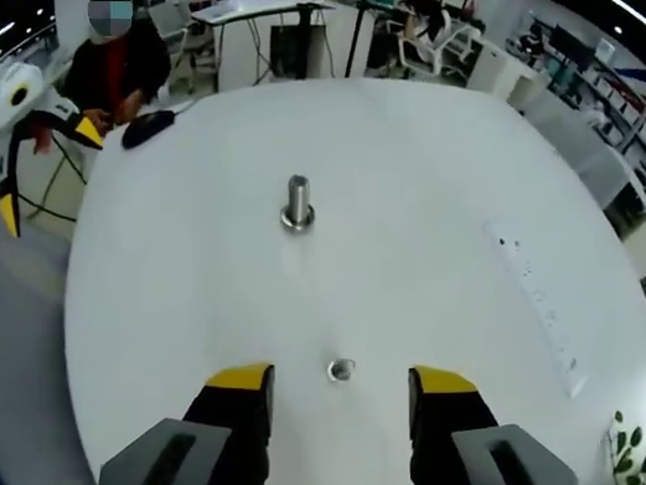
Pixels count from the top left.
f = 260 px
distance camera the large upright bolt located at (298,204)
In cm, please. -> about 25.2 cm
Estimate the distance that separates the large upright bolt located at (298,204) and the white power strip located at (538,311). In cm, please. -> about 33.9 cm
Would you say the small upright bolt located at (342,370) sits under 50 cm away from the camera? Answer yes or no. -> yes
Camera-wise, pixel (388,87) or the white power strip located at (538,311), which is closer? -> the white power strip located at (538,311)
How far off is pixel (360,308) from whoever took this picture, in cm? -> about 24.7 cm
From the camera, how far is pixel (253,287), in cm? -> about 24.8 cm
